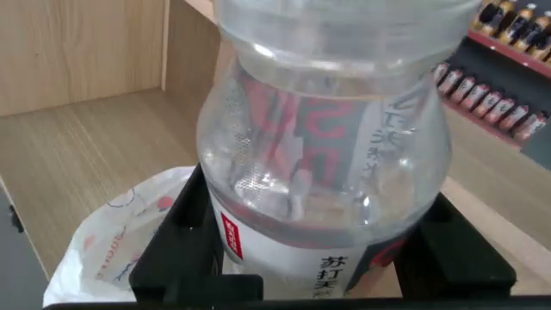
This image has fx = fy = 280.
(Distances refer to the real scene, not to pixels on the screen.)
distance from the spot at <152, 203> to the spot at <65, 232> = 11.7 centimetres.
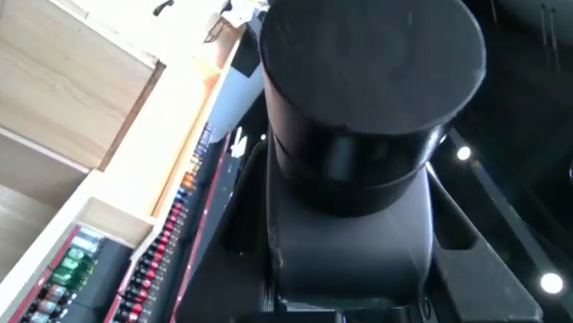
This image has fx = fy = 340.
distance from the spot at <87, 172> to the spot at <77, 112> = 14.2 centimetres.
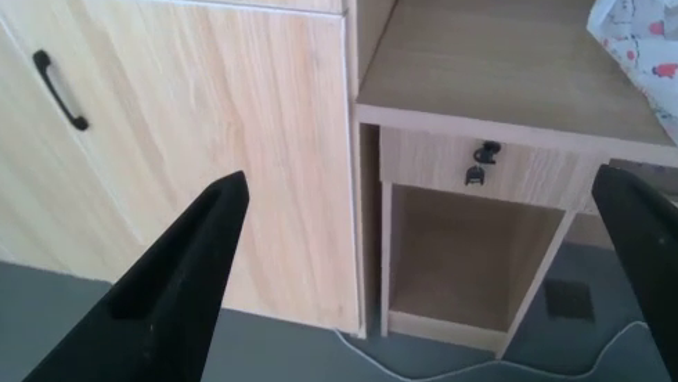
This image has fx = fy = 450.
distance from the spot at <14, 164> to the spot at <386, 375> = 82.0 centimetres.
